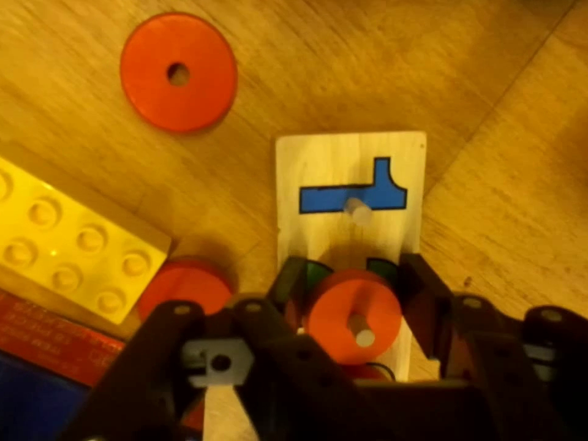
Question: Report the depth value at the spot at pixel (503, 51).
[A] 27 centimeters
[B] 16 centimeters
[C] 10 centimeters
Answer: B

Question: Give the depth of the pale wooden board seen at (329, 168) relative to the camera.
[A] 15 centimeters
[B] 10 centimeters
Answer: A

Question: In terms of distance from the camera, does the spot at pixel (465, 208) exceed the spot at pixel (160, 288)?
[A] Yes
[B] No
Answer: A

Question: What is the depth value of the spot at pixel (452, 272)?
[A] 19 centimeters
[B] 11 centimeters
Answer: A

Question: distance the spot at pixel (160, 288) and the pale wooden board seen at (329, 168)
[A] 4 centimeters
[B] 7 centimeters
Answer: B

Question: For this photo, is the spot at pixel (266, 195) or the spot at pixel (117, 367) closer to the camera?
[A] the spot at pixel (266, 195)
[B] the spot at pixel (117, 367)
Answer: B

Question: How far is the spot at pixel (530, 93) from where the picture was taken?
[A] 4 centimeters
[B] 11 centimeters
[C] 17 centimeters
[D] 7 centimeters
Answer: C

